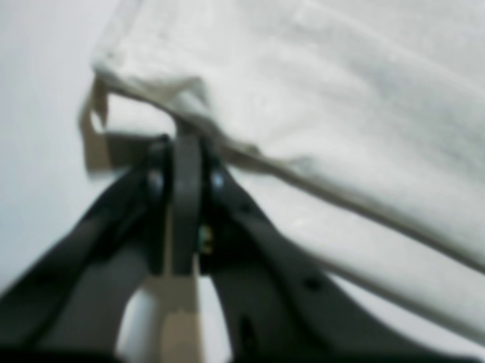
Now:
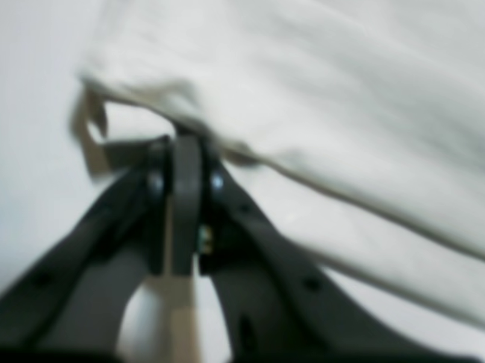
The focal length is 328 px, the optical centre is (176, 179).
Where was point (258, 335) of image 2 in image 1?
on the gripper
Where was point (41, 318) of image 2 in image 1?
on the gripper
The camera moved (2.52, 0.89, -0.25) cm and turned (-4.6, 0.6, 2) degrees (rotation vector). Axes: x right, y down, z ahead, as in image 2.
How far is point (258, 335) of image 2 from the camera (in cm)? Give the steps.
Match in image 1: it moves with the camera, so can't triangulate
Depth by eye ≈ 7.4 cm
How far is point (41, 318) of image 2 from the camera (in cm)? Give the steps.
Match in image 1: it moves with the camera, so can't triangulate
Depth by eye ≈ 5.4 cm
